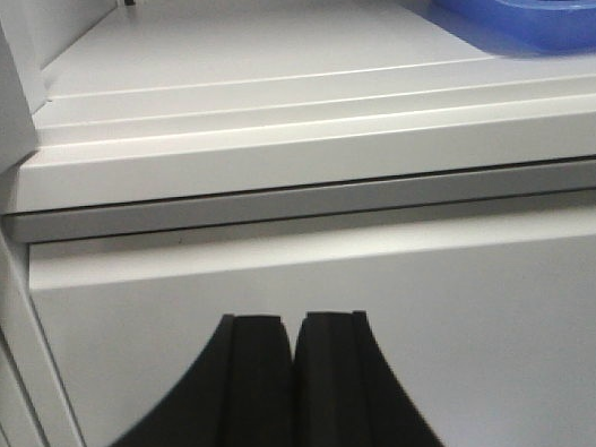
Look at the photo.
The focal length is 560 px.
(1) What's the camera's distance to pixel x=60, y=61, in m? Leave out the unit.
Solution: 0.422
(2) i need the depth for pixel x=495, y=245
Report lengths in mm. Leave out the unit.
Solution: 292
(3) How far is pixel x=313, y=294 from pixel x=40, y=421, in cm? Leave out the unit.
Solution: 18.7
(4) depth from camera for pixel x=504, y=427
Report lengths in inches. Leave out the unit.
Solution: 14.2
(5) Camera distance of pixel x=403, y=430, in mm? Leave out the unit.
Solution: 80
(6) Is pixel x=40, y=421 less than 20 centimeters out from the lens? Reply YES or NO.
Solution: NO
